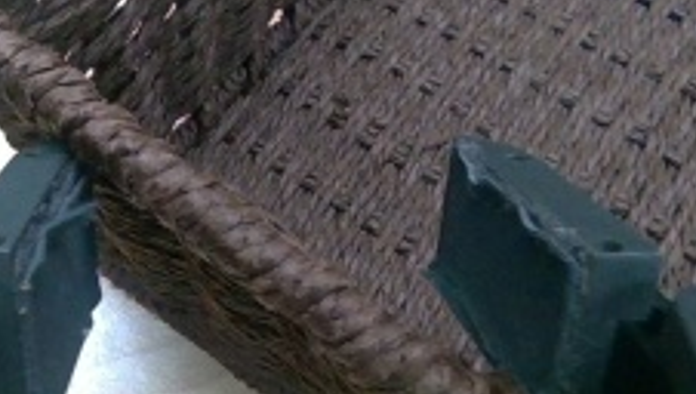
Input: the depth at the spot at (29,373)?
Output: about 0.075 m
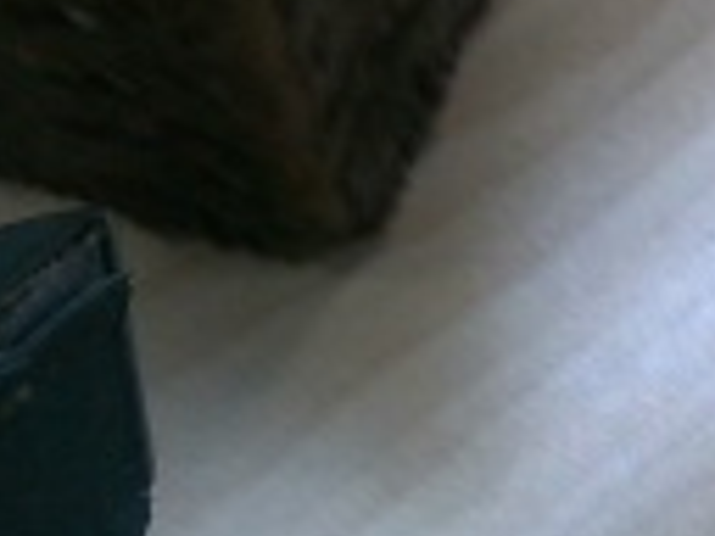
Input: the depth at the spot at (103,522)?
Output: about 0.085 m
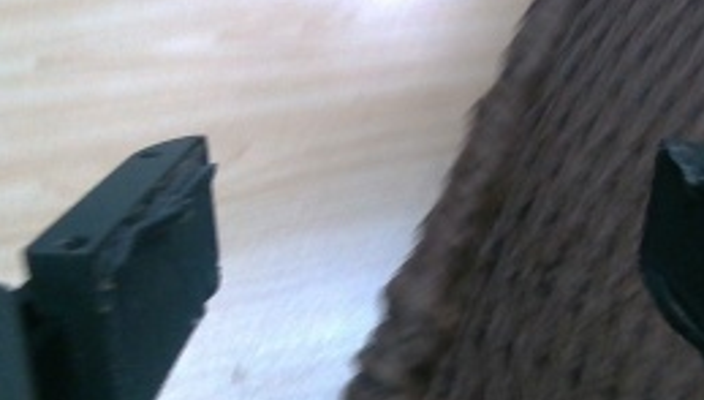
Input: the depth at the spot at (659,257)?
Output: about 0.097 m
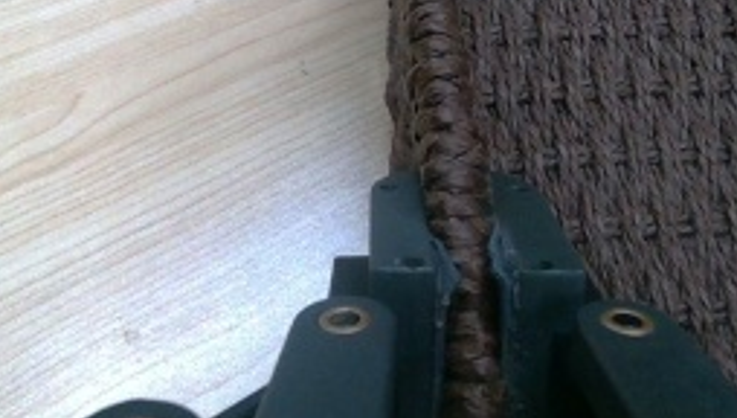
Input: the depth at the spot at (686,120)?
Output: about 0.220 m
